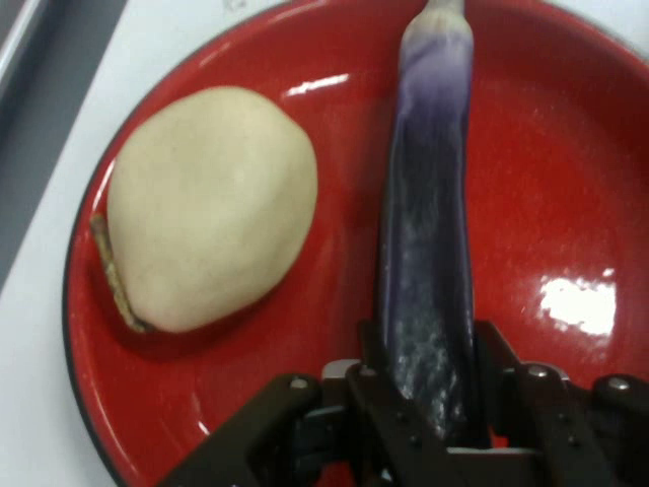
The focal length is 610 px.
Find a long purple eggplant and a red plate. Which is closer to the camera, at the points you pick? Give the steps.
Long purple eggplant: at (427, 244), depth ≈ 18.7 cm
Red plate: at (547, 152), depth ≈ 25.9 cm
Compare the depths: 18.7 < 25.9
Closer to the camera: long purple eggplant
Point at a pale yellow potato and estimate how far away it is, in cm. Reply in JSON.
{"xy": [208, 208], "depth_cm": 20.0}
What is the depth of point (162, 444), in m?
0.216
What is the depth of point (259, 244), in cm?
20.9
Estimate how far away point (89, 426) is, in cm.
20.4
